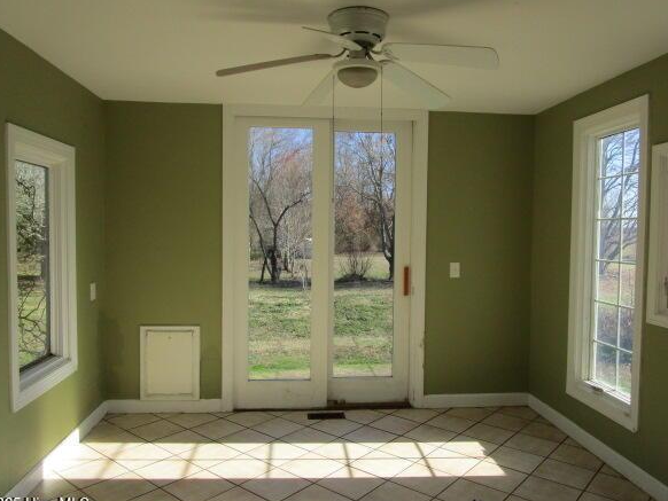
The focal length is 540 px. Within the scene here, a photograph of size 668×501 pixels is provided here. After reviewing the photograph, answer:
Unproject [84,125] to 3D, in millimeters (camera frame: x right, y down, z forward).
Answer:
(-1651, -828, 3607)

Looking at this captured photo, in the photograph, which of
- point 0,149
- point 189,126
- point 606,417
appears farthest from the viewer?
point 189,126

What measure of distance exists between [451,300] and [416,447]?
1.24 metres

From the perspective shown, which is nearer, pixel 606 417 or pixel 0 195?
pixel 0 195

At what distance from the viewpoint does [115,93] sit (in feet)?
12.4

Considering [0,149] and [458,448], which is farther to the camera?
[458,448]

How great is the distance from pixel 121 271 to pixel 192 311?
60 cm

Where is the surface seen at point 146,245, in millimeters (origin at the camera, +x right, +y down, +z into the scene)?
(-1396, -34, 4048)

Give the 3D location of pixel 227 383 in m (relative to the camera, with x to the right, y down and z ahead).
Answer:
(-0.80, 1.01, 4.12)

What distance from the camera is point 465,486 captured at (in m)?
2.98

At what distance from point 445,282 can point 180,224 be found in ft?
6.85

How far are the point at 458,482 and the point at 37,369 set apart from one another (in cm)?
247

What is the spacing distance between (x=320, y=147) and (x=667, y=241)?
241 centimetres

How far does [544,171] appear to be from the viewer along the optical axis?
4.13 metres

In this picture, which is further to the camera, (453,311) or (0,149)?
(453,311)

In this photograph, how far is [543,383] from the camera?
13.5ft

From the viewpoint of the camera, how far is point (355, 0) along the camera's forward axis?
2.18 metres

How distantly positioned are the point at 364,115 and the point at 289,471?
257 centimetres

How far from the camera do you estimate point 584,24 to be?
7.94 ft

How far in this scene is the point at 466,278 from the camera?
429cm

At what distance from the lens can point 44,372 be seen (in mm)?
3113

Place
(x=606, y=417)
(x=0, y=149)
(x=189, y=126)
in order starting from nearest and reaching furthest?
(x=0, y=149) → (x=606, y=417) → (x=189, y=126)

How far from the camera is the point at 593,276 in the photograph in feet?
11.7
